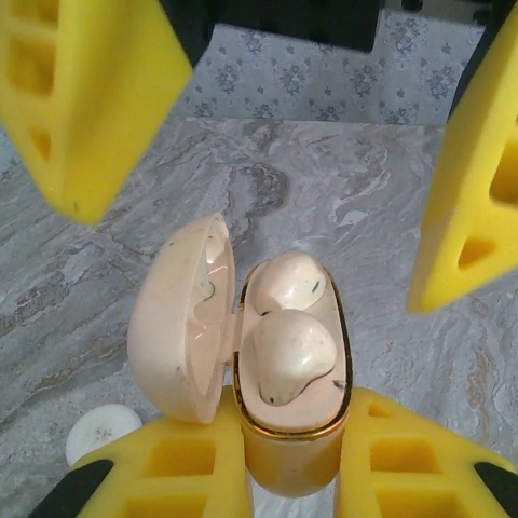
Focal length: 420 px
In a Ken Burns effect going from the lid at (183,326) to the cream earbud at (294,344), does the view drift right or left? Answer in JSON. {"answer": "right"}
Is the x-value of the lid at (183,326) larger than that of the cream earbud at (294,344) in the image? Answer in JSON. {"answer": "no"}
